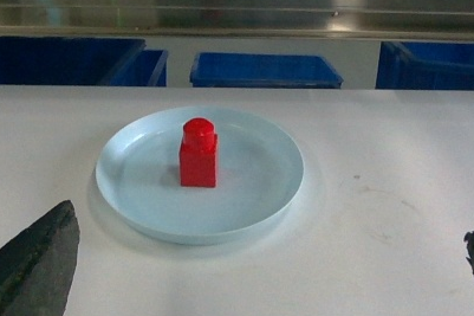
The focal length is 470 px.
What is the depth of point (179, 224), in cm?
37.5
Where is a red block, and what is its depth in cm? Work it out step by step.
Pixel: (197, 153)
Edges: (198, 117), (198, 186)
Span in pixels = 186 - 117 = 69 px
Actual span: about 6.1 cm
Distance from the camera = focal length * actual span / span in pixels = 470 * 6.1 / 69 = 41.6 cm
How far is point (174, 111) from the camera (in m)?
0.491
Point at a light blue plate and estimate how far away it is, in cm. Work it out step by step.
Pixel: (261, 168)
Edges: (96, 175), (302, 175)
Span in pixels = 302 - 96 = 206 px
Actual span: about 17.8 cm
Distance from the camera = focal length * actual span / span in pixels = 470 * 17.8 / 206 = 40.6 cm
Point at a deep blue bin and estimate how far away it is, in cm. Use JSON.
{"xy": [410, 64], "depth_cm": 81.5}
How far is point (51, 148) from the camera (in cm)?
46.2
